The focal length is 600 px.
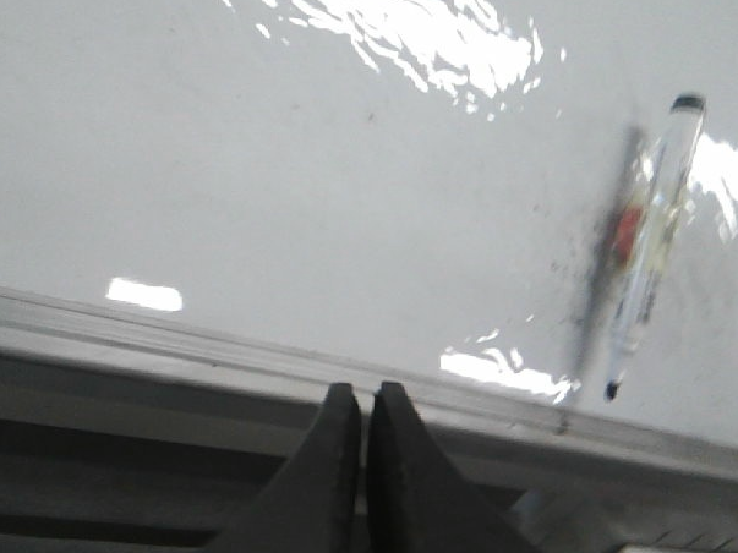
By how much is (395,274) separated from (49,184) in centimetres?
12.4

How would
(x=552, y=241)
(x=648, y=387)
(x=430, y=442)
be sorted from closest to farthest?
(x=430, y=442)
(x=552, y=241)
(x=648, y=387)

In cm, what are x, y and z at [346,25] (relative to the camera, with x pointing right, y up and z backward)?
(-0.8, 9.6, -22.7)

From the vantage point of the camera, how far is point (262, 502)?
0.245 feet

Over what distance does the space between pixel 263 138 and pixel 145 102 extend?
0.04 metres

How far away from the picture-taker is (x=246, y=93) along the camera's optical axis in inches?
8.31

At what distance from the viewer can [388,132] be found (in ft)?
0.78

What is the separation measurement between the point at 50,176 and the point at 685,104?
0.27 m

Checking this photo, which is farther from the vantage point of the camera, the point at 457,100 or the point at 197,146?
the point at 457,100

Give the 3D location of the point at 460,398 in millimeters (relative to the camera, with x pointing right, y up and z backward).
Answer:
(38, -51, -253)

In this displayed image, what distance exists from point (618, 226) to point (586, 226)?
0.02 metres

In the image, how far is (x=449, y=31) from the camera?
24.7 centimetres

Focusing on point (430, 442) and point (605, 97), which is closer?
point (430, 442)

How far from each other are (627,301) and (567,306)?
25mm

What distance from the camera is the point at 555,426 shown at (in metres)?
0.28

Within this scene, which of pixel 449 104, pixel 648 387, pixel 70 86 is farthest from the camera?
pixel 648 387

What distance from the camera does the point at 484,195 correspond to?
10.14 inches

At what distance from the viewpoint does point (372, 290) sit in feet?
0.77

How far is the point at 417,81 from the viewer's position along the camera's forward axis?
0.24m

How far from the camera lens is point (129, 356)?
193 millimetres

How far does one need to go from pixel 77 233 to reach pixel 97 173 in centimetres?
2.0

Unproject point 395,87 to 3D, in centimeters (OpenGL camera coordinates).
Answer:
(1.1, 7.5, -23.7)

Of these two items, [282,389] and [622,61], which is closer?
[282,389]
